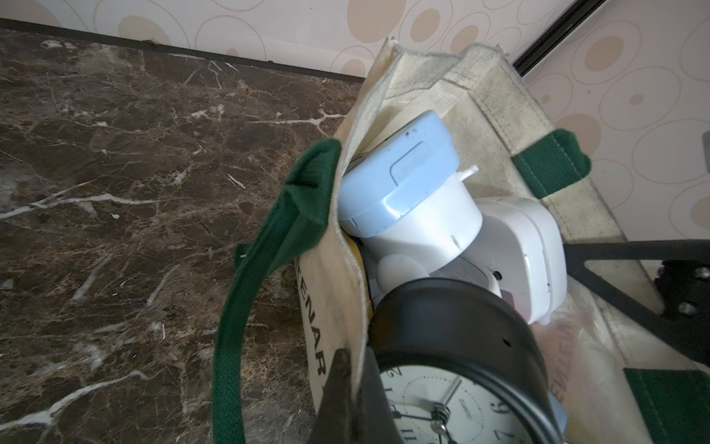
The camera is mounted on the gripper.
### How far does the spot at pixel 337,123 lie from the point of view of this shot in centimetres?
41.1 centimeters

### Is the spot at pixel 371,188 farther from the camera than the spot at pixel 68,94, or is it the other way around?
The spot at pixel 68,94

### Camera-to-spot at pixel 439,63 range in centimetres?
15.0 centimeters

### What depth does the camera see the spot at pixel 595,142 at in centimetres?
53.2 centimeters

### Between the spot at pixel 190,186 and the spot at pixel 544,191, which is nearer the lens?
The spot at pixel 544,191

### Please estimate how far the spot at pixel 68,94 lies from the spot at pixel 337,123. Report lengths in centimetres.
31.8 centimeters

